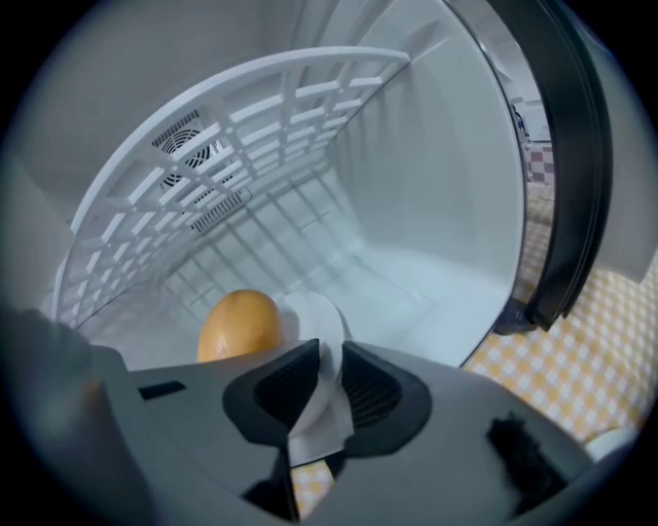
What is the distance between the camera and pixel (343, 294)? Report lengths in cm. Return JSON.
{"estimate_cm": 18.2}

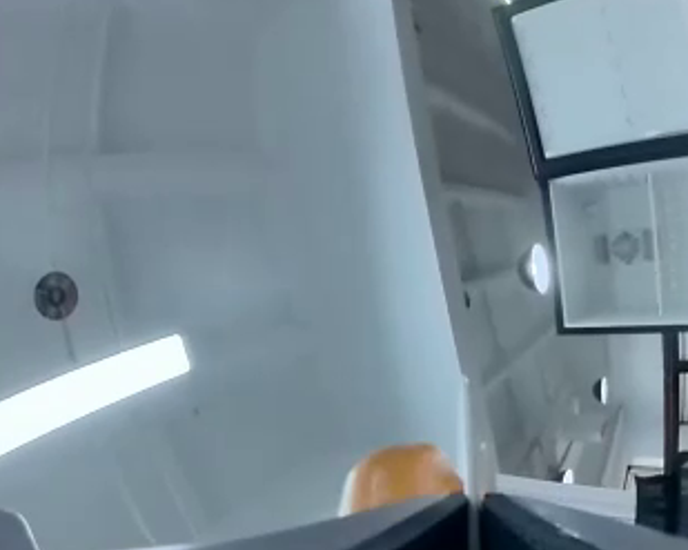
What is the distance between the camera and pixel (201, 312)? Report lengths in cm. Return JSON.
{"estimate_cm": 256.9}

